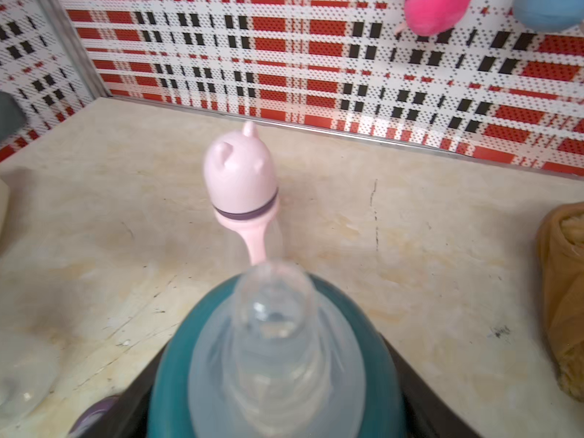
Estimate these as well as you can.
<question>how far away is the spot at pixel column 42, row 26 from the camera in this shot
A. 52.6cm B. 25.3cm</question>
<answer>A. 52.6cm</answer>
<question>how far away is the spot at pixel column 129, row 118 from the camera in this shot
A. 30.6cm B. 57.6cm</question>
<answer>B. 57.6cm</answer>
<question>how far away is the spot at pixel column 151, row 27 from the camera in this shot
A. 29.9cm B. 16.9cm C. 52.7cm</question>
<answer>C. 52.7cm</answer>
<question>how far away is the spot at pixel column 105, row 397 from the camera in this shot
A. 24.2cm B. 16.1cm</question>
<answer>A. 24.2cm</answer>
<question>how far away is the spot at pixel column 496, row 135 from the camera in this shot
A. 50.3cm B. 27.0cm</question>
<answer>A. 50.3cm</answer>
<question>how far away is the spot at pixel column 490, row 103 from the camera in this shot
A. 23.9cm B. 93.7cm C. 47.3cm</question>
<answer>C. 47.3cm</answer>
